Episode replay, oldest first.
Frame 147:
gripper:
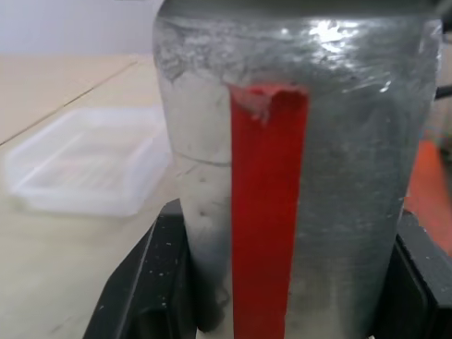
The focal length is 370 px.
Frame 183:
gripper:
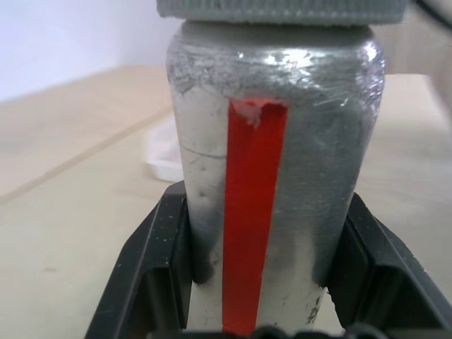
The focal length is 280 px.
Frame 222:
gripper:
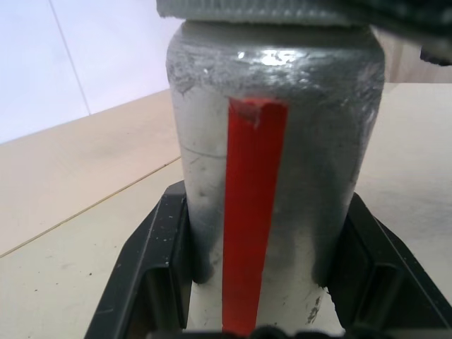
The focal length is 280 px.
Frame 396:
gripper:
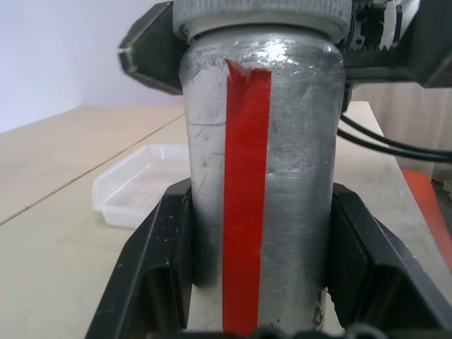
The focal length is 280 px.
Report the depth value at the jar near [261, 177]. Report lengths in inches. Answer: 2.5 inches.
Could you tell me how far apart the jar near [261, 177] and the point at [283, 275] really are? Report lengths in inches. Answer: 1.0 inches.
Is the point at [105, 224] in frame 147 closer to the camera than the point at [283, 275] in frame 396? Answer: No.
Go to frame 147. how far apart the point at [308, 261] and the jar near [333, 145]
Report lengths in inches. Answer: 0.8 inches.
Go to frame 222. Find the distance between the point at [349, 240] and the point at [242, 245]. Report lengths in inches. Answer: 1.0 inches.
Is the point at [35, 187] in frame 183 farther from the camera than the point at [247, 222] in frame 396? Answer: Yes.
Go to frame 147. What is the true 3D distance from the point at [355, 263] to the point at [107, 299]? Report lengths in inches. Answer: 1.7 inches.
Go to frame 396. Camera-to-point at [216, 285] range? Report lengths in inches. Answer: 2.9 inches.
